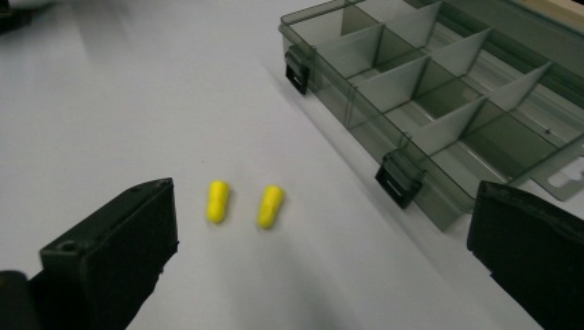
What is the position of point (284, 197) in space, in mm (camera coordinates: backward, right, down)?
(-191, -4, 21)

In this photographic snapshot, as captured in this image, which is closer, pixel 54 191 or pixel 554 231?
pixel 554 231

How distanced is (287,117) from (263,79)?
51mm

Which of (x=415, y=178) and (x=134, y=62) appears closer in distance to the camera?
(x=415, y=178)

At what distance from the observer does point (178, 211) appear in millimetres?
189

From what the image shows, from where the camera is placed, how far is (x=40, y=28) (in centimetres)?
32.6

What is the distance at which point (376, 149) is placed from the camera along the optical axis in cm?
19.4

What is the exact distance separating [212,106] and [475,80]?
21.9 centimetres

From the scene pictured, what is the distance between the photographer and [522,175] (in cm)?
14.6

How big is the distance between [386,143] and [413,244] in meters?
0.060

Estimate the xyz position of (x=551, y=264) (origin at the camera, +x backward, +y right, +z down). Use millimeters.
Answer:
(-63, 55, 21)

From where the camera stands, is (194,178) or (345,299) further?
(194,178)

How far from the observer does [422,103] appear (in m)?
0.229

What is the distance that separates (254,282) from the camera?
0.530ft

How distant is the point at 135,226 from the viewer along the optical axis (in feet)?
0.224

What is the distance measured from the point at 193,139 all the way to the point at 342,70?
0.130 metres

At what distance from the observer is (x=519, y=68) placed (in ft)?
0.718

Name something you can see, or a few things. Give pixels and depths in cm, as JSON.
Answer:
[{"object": "earplugs", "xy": [270, 208], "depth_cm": 17.6}, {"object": "box", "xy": [426, 103], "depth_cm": 22.5}]
